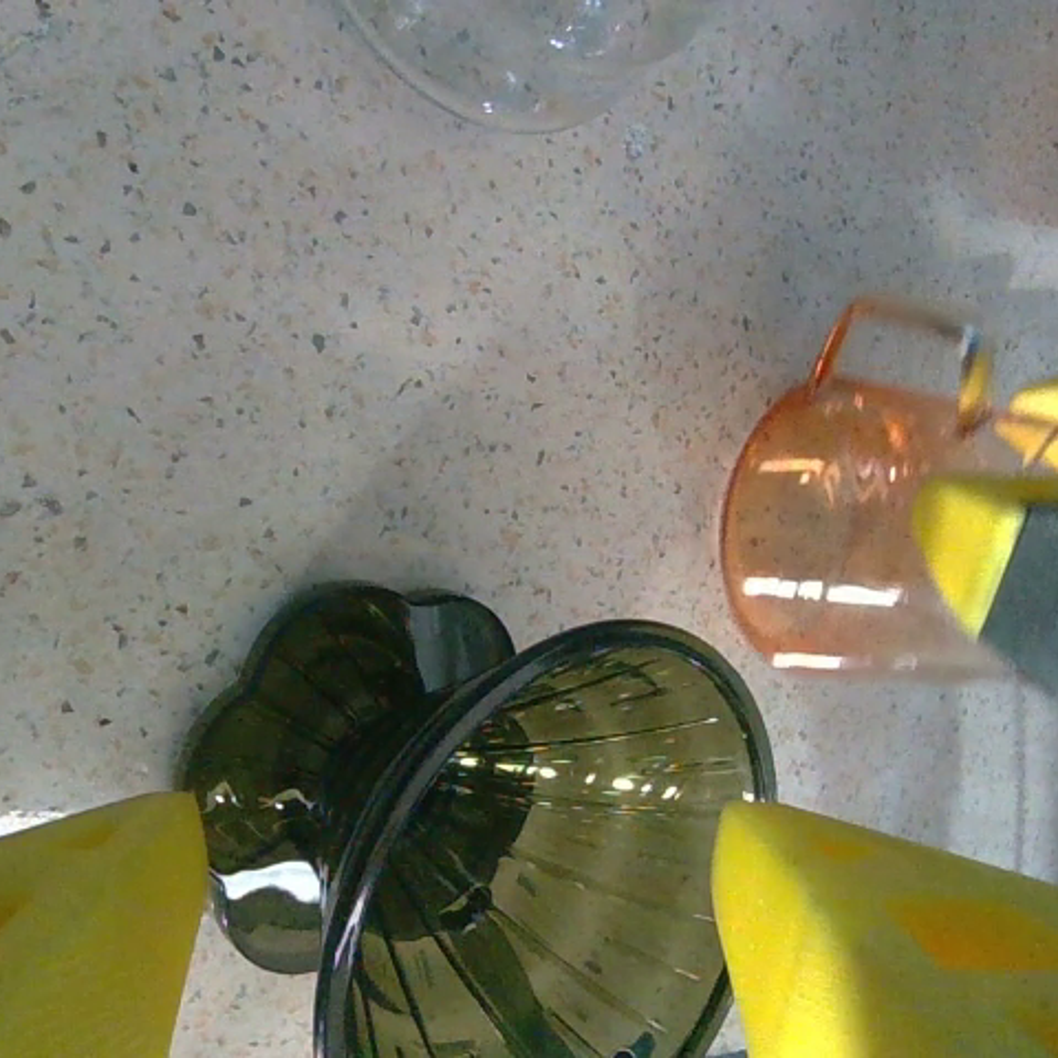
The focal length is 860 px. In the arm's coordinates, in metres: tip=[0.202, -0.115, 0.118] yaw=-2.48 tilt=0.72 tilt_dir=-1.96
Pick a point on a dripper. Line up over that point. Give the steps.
Dripper: at (534, 860)
Where the gripper would land: (143, 633)
Offset right in the image ≈ 0.076 m
Offset up in the image ≈ -0.058 m
Image right, in the arm's axes = (cos(yaw), sin(yaw)) = (cos(-2.48), sin(-2.48)) = (-0.789, -0.614)
Image up, in the arm's axes = (-sin(yaw), cos(yaw)) = (0.614, -0.789)
Move = offset right × image right + offset up × image up = 0.076 × (-0.789, -0.614) + (-0.058) × (0.614, -0.789) = (-0.096, -0.001) m
New position = tip + move = (0.202, -0.115) + (-0.096, -0.001) = (0.106, -0.116) m
Length of the move = √((-0.096)² + (-0.001)²) = 0.096 m
Lined up before moving (within 0.02 m)? 0.096 ≥ 0.02, so no
